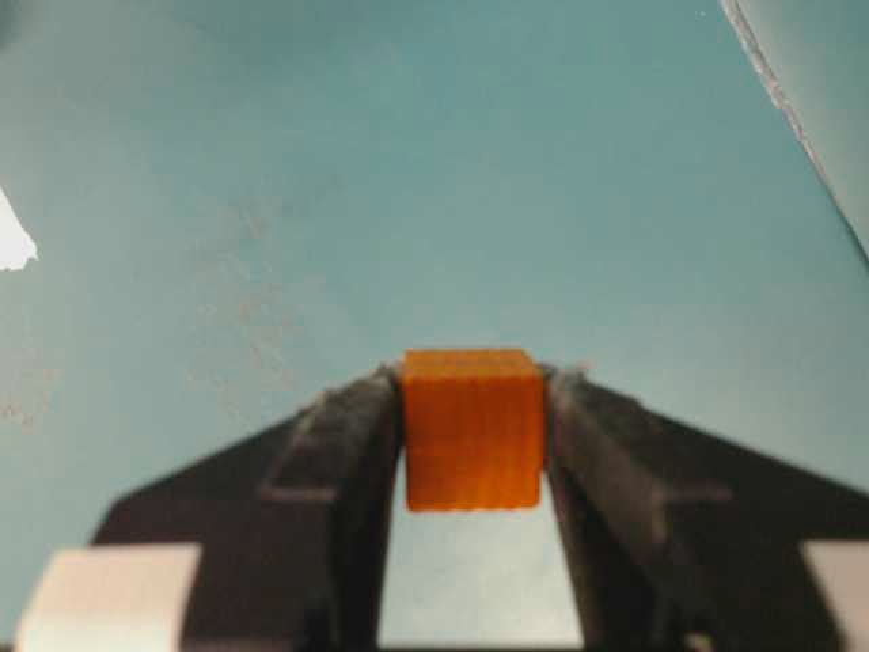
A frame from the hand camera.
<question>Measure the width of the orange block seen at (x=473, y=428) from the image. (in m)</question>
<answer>0.022m wide.</answer>
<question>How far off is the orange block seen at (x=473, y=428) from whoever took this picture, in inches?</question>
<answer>Its depth is about 5.5in.</answer>
